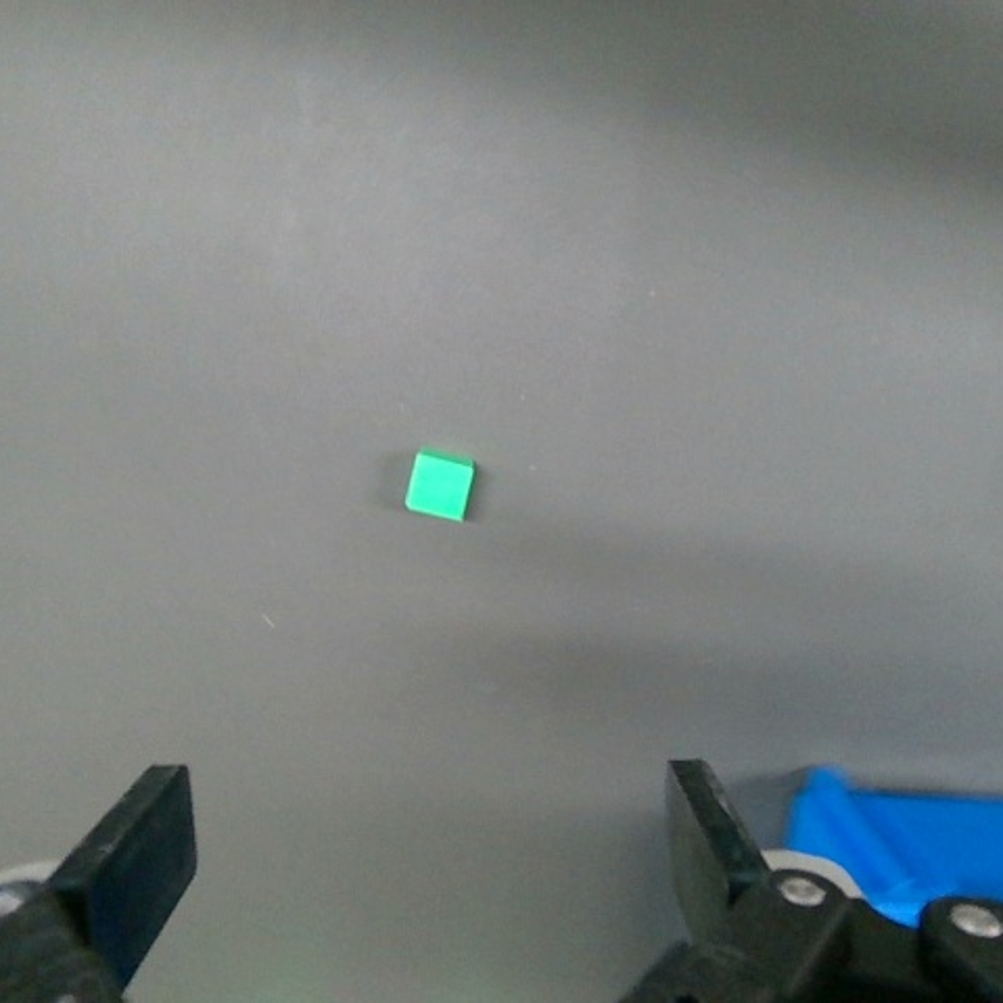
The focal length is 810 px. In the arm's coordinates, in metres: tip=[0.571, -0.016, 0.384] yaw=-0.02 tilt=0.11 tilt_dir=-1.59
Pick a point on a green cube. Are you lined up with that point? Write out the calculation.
Green cube: at (439, 487)
Spot straight below the gripper: (467, 495)
Error right in the picture: about -0.018 m
Error up in the picture: about 0.006 m
Picture right, in the arm's axes = (cos(yaw), sin(yaw)) = (cos(-0.02), sin(-0.02)) = (1.000, -0.020)
Picture up, in the arm's axes = (-sin(yaw), cos(yaw)) = (0.020, 1.000)
Move = error right * picture right + error up * picture up = -0.018 * (1.000, -0.020) + 0.006 * (0.020, 1.000) = (-0.018, 0.006) m
Target = tip + move = (0.571, -0.016) + (-0.018, 0.006) = (0.553, -0.010) m
Length of the move = sqrt((-0.018)^2 + 0.006^2) = 0.019 m
Lined up (within 0.02 m)? 0.019 < 0.02, so yes
